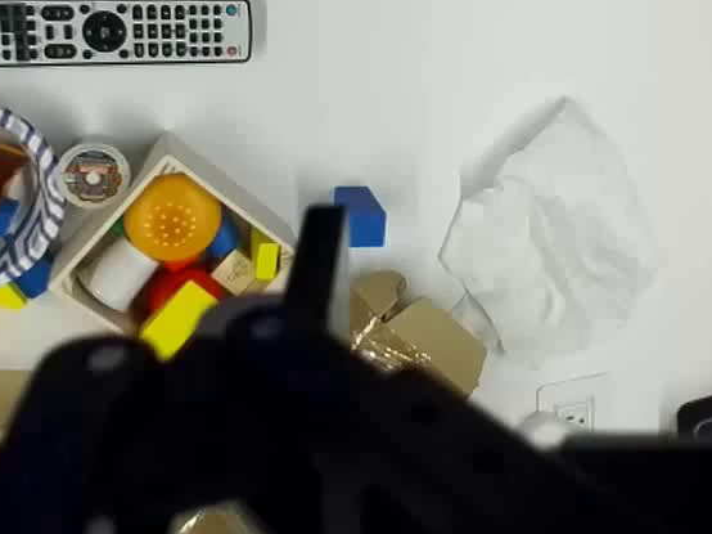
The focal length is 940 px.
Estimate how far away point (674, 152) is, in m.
0.843
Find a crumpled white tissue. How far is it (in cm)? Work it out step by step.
Pixel: (553, 237)
Endpoints: (464, 296), (633, 184)
Apparent size = √((633 − 464)² + (296 − 184)²) = 203 px
Real size ≈ 18.0 cm
Depth = focal length × real size ÷ apparent size = 940 × 18.0 ÷ 203 = 83.3 cm
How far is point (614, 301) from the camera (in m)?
0.863
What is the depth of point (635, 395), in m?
0.913
